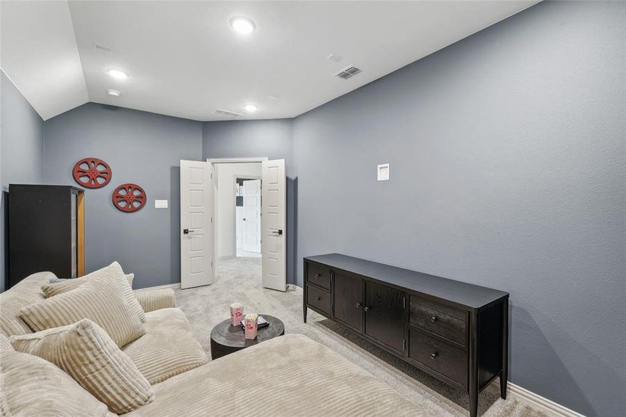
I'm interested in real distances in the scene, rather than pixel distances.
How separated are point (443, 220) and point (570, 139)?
103 centimetres

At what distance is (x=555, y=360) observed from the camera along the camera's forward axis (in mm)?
1896

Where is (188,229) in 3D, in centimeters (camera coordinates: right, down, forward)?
(-200, 34, 464)

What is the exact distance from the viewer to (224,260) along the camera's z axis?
687 centimetres

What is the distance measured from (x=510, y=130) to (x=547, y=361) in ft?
5.31

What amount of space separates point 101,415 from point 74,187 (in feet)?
8.82

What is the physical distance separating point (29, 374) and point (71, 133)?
424 cm

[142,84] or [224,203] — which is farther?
[224,203]

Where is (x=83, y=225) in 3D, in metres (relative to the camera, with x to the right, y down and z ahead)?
(-2.62, 0.19, 3.29)

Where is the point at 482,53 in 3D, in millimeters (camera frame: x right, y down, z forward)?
(1347, -1233, 2291)

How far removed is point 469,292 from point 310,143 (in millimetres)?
2975

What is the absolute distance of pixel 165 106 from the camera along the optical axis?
4.17 meters

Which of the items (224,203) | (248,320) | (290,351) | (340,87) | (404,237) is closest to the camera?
(290,351)

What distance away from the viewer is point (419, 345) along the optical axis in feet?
7.00

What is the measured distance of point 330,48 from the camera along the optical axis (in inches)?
103

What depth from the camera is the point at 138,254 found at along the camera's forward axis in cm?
442

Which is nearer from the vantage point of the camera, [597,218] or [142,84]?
[597,218]

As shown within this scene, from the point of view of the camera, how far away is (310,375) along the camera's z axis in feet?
4.35

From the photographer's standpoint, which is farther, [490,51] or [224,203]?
[224,203]

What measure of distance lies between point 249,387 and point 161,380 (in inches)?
24.8

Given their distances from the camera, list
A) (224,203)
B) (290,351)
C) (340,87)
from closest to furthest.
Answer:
(290,351)
(340,87)
(224,203)

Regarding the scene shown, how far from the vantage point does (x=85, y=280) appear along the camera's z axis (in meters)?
1.75

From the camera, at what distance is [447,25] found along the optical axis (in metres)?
2.24
